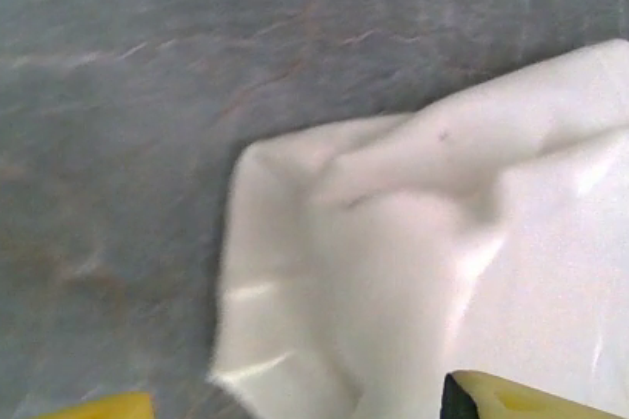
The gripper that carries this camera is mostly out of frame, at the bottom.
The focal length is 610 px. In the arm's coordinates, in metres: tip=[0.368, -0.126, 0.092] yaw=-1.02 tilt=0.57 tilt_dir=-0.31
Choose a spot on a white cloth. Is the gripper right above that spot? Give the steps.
White cloth: at (551, 231)
Where the gripper would land: (174, 285)
Gap right in the picture ≈ 0.084 m
Gap up in the picture ≈ 0.016 m
Picture right, in the arm's axes = (cos(yaw), sin(yaw)) = (cos(-1.02), sin(-1.02)) = (0.523, -0.852)
Picture up, in the arm's axes = (-sin(yaw), cos(yaw)) = (0.852, 0.523)
Move = gap right * picture right + gap up * picture up = 0.084 * (0.523, -0.852) + 0.016 * (0.852, 0.523) = (0.058, -0.063) m
Target = tip + move = (0.368, -0.126) + (0.058, -0.063) = (0.426, -0.189) m
Distance to move = sqrt(0.058^2 + (-0.063)^2) = 0.086 m
Lined up (within 0.02 m)? 0.086 >= 0.02, so no
